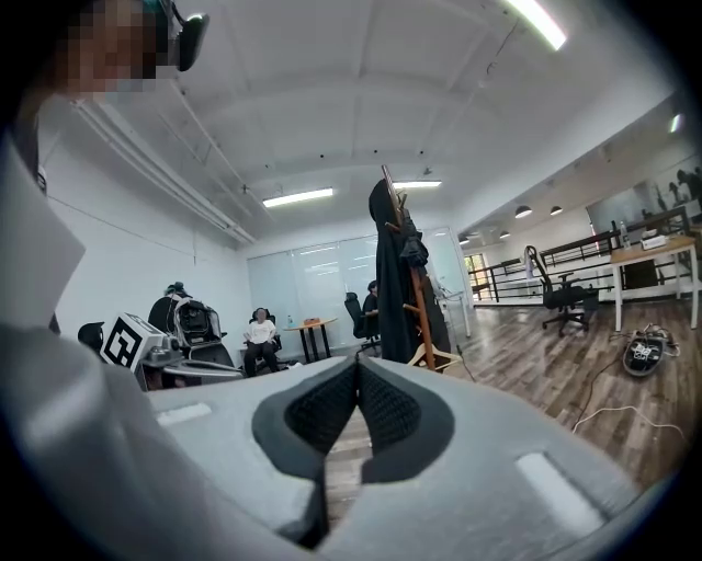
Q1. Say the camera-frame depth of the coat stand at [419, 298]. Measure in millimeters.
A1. Approximately 742 millimeters.

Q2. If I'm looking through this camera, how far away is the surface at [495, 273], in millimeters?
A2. The camera is 3438 millimeters from the surface at [495, 273].

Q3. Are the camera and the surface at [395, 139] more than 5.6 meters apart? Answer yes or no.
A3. no

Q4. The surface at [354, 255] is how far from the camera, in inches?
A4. 151.2 inches.

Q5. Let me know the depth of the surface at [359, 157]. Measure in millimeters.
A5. It's 3096 millimeters away.

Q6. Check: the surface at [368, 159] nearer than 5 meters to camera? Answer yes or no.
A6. yes

